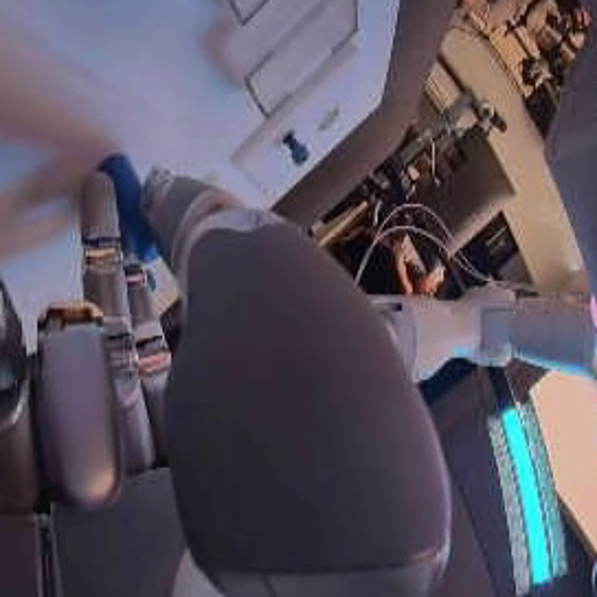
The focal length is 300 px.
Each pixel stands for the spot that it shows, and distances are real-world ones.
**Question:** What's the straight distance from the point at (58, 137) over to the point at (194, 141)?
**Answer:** The actual distance between the point at (58, 137) and the point at (194, 141) is close to 8.3 cm.

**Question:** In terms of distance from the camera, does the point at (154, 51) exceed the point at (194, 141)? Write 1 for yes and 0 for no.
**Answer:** 0

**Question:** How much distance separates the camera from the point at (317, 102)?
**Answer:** Measured from the camera, the point at (317, 102) is 21.1 cm away.

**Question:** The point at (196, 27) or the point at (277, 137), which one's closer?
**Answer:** Between the point at (277, 137) and the point at (196, 27), the one closer to the camera is the point at (196, 27).

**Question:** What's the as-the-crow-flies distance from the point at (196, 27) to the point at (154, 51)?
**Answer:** Between the point at (196, 27) and the point at (154, 51), the distance is 2.0 cm.

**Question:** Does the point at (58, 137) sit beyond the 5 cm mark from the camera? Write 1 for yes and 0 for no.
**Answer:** 1

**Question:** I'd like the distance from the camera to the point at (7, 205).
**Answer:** The distance between the lens and the point at (7, 205) is 8.3 cm.

